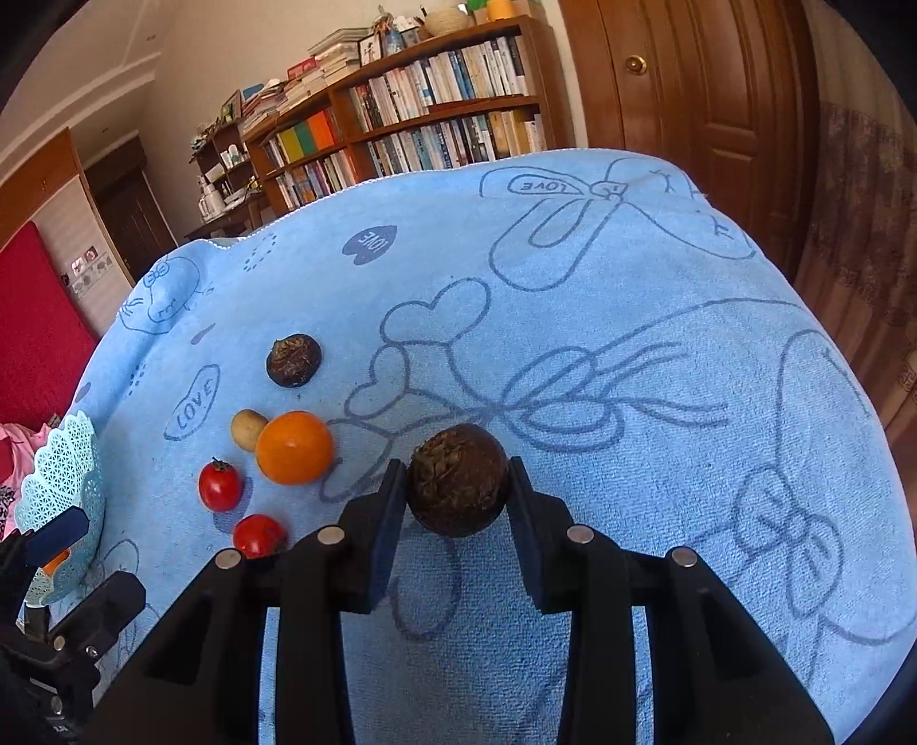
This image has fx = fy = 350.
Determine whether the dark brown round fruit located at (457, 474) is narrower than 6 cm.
Yes.
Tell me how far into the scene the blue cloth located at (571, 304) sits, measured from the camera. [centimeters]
20.6 cm.
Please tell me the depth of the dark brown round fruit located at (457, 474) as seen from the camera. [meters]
0.105 m.
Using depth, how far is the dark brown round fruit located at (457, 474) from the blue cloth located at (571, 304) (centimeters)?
14.5 cm.
